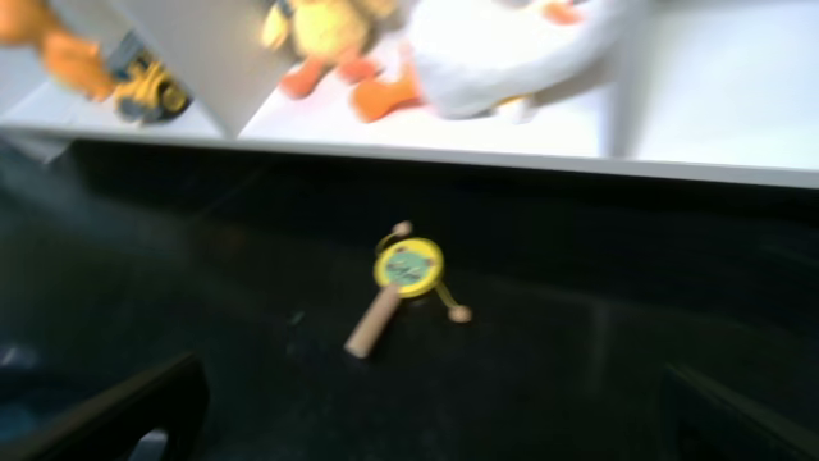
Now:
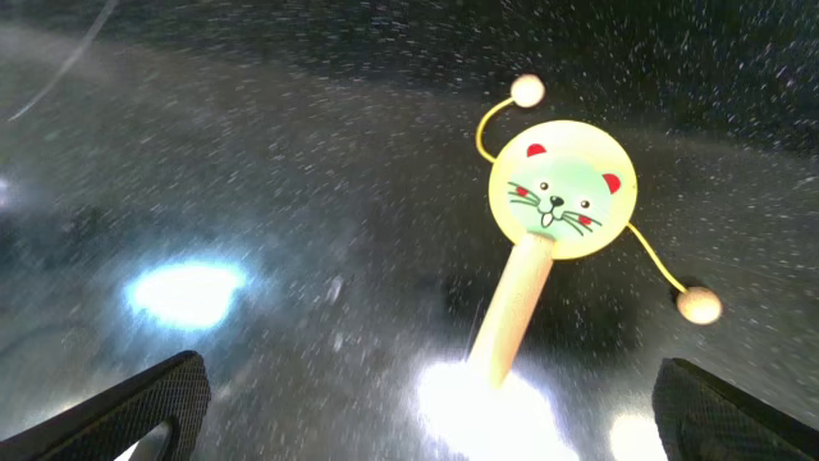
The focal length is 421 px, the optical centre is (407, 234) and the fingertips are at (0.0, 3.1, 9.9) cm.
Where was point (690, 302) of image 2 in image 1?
[456, 311]
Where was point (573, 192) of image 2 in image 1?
[412, 266]
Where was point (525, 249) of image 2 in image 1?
[386, 290]
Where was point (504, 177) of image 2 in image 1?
[384, 261]
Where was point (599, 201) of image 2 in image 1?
[422, 269]
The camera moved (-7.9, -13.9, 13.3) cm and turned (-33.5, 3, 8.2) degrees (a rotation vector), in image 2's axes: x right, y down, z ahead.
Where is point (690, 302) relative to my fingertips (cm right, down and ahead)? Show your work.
Match in image 1: (456, 311)
Lens distortion: small
With the camera's turn undone = (456, 311) rotated by (33.5, -3, -8.2) degrees = (428, 48)
Parallax in x = 428 − 690 = -262 px
Pixels from centre = 428 − 407 = 21 px
Depth = (focal length × move right − pixels from centre × move ahead) ÷ parallax = (421 × (-7.9) − 21 × 13.3) ÷ (-262) = (-3325.9 − 279.3) ÷ (-262) = -3605.2 ÷ (-262) = 13.8 cm
Right of the camera = (x − centre x) × depth ÷ focal length = (690 − 407) × 13.8 ÷ 421 = 9.3 cm
Down from the camera = (y − centre y) × depth ÷ focal length = (302 − 234) × 13.8 ÷ 421 = 2.2 cm
From the fingertips = (right, down, depth) − fingertips = (9.3, 2.2, 13.8) − (0.0, 3.1, 9.9) = (9.3, -0.9, 3.9) cm
If I closed now, would that point be between the fingertips? no
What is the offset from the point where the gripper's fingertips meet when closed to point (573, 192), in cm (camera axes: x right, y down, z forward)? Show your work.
Match in image 1: (412, 266)
Lens distortion: small
With the camera's turn undone = (412, 266) rotated by (33.5, -3, -8.2) degrees = (374, 1)
Parallax in x = 374 − 573 = -199 px
Pixels from centre = 374 − 407 = -33 px
Depth = (focal length × move right − pixels from centre × move ahead) ÷ parallax = (421 × (-7.9) − (-33) × 13.3) ÷ (-199) = (-3325.9 − (-438.9)) ÷ (-199) = -2887 ÷ (-199) = 14.5 cm
Right of the camera = (x − centre x) × depth ÷ focal length = (573 − 407) × 14.5 ÷ 421 = 5.7 cm
Down from the camera = (y − centre y) × depth ÷ focal length = (192 − 234) × 14.5 ÷ 421 = -1.4 cm
From the fingertips = (right, down, depth) − fingertips = (5.7, -1.4, 14.5) − (0.0, 3.1, 9.9) = (5.7, -4.5, 4.6) cm
If I closed now, would that point be between the fingertips? no
